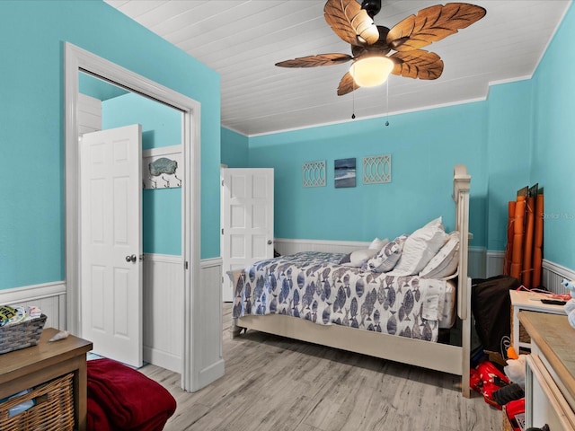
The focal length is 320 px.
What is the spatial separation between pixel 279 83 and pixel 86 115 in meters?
1.95

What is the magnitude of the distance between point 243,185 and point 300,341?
2412mm

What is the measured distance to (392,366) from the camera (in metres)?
2.77

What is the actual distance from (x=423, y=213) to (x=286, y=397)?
278 cm

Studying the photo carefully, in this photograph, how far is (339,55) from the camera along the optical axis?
2020 mm

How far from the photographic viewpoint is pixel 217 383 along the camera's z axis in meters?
2.46

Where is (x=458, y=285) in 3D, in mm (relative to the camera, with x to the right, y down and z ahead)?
(1234, 502, 2303)

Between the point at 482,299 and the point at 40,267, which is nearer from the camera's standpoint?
the point at 40,267

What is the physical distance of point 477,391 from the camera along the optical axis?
2314 mm

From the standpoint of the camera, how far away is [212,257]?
8.23 feet

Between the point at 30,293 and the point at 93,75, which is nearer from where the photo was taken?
the point at 30,293

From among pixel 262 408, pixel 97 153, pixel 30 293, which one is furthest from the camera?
pixel 97 153

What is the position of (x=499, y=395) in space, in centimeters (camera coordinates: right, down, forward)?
(107, 91, 161)

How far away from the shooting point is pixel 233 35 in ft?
7.98

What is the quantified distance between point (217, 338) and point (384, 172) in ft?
9.74

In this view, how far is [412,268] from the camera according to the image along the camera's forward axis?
269 centimetres

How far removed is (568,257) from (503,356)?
87cm

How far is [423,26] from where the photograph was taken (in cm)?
167

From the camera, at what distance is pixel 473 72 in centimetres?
305

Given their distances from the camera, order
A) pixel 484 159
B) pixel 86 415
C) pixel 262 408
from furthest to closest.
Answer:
pixel 484 159, pixel 262 408, pixel 86 415

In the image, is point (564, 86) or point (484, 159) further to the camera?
point (484, 159)

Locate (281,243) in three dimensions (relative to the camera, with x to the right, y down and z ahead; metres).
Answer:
(-0.09, 0.46, 5.14)

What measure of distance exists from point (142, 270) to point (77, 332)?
1224 millimetres
